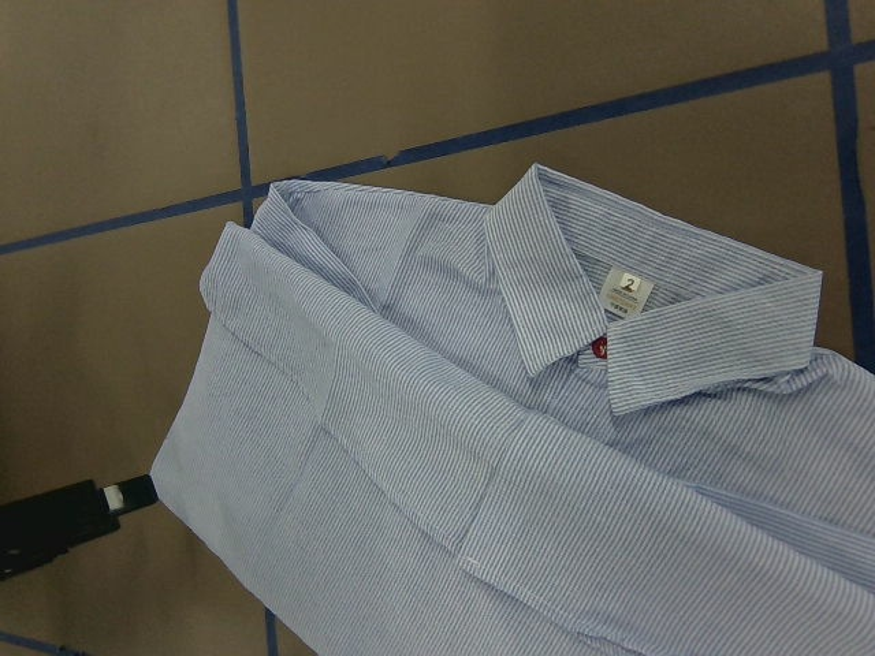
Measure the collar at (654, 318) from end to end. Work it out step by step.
True size: about 17.5 cm
Edges: (487, 254), (789, 370)
Apparent size = sqrt((789 - 487)^2 + (370 - 254)^2) = 324 px
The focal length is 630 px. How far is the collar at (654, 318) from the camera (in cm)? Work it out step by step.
Distance = focal length * true size / apparent size = 630 * 17.5 / 324 = 34.0 cm
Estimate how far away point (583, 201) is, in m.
0.369
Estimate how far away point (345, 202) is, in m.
0.436
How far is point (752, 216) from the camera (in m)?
0.330
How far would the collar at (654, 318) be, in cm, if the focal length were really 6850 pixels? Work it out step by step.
Distance = focal length * true size / apparent size = 6850 * 17.5 / 324 = 370.0 cm
